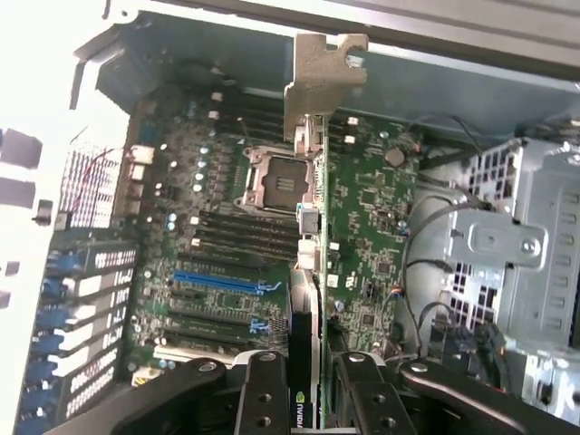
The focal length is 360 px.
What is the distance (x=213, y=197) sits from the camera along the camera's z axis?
0.388m

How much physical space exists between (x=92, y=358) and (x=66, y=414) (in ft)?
0.151

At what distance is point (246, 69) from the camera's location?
1.110 ft

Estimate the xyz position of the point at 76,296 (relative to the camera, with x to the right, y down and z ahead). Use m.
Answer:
(-0.165, 0.058, 0.274)

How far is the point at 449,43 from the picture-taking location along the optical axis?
0.815ft

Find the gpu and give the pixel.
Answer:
[311,272]

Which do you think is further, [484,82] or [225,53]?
[225,53]

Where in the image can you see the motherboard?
[372, 208]

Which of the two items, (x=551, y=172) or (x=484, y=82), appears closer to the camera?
(x=484, y=82)

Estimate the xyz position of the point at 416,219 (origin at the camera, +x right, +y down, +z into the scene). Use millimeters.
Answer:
(144, -2, 402)

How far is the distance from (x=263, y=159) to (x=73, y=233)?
0.193m

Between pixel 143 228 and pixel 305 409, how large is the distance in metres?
0.314

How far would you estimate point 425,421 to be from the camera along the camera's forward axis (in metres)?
0.093

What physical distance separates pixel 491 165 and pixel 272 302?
0.890ft

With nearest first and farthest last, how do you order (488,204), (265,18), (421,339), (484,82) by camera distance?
(265,18) < (484,82) < (488,204) < (421,339)

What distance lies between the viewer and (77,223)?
290 mm

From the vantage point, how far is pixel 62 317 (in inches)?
10.47

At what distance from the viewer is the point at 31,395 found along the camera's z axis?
10.14 inches

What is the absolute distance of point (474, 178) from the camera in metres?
0.397
